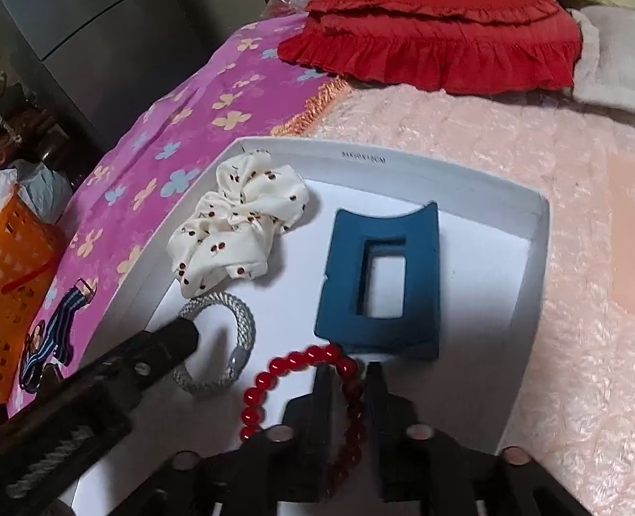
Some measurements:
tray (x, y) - 540,237
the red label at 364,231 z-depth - Can't see any red label.
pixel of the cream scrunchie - 237,222
